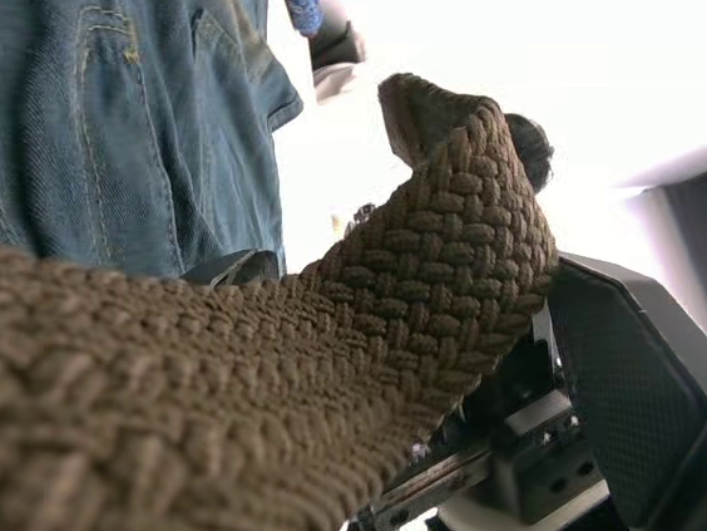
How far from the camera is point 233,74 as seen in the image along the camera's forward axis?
12.97 inches

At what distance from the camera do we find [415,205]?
7.5 cm

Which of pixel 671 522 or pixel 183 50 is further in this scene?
pixel 183 50

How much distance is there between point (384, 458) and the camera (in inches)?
2.59

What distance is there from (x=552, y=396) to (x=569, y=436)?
1.1cm

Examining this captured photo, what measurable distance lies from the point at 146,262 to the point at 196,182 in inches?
2.94

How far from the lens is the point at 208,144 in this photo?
0.27 metres

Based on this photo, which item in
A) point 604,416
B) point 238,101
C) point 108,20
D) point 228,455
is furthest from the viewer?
point 238,101

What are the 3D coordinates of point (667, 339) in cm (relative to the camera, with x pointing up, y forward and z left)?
(-1.0, 6.3, -4.1)

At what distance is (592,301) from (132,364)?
0.07 meters

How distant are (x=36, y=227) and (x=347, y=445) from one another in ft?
0.39

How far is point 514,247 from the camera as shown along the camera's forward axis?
79 mm

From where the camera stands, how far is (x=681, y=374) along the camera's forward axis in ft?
0.20

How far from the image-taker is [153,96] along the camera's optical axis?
0.21 metres

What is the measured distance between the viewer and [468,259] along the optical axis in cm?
7.6

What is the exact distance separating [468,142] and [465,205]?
0.034ft

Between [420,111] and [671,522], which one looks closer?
[671,522]

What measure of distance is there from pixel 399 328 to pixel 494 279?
0.057 ft

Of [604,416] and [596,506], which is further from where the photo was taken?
[596,506]

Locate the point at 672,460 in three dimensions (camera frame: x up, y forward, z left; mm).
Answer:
(-26, 65, -43)

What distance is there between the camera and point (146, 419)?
0.05 metres

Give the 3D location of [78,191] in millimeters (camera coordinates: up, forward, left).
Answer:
(23, 155, 86)

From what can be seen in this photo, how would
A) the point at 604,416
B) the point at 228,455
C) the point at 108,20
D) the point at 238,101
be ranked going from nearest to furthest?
the point at 228,455 < the point at 604,416 < the point at 108,20 < the point at 238,101
